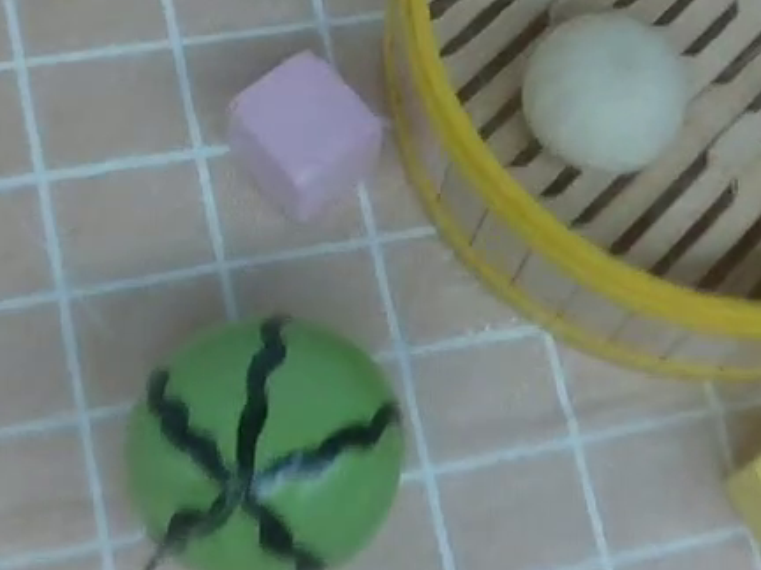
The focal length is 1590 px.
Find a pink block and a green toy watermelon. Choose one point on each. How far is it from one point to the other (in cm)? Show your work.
Pink block: pixel (305, 129), depth ≈ 47.4 cm
Green toy watermelon: pixel (266, 428), depth ≈ 40.7 cm
Offset across the image ≈ 8.0 cm
Depth offset = 47.4 − 40.7 = 6.7 cm
Straight-line distance = √(offset across the image² + depth offset²) = √(8.0² + 6.7²) = 10.4 cm
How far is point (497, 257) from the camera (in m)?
0.481
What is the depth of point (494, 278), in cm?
49.6
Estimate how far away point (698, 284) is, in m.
0.497
